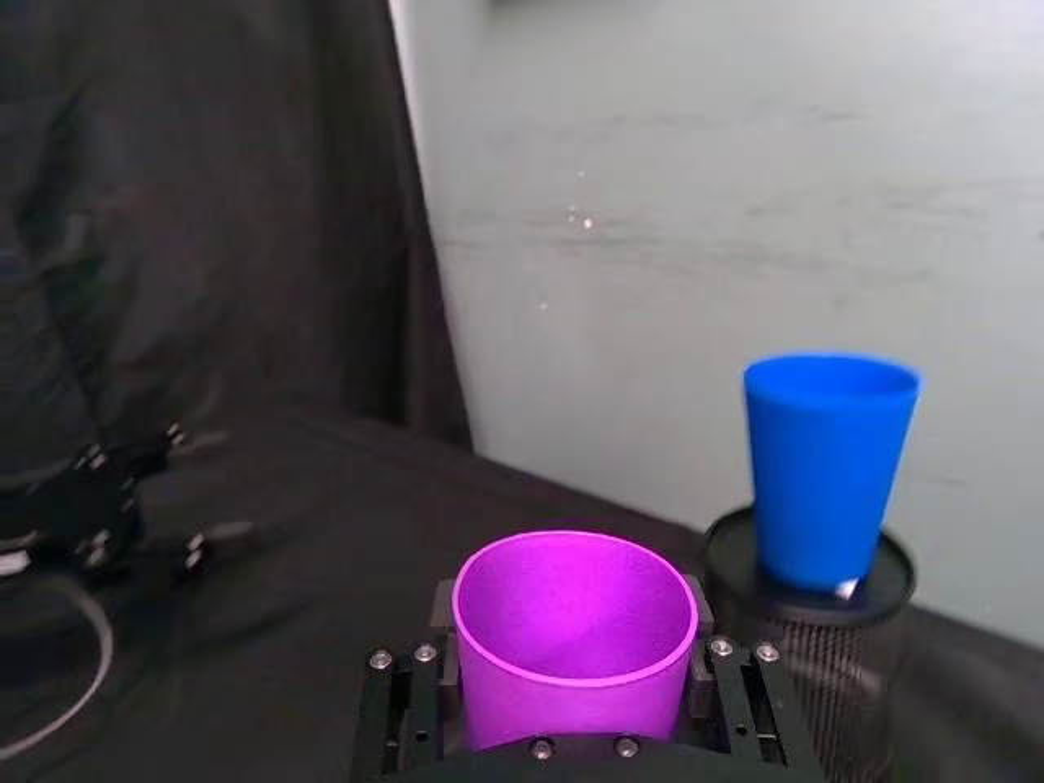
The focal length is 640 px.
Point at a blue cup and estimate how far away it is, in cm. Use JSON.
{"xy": [827, 415], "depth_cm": 22.2}
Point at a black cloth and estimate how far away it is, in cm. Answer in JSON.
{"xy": [234, 685], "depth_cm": 35.9}
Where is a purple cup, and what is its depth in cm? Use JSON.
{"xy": [575, 620], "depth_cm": 16.6}
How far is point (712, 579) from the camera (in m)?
0.270
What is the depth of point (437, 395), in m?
1.009
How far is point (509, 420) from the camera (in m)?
1.019
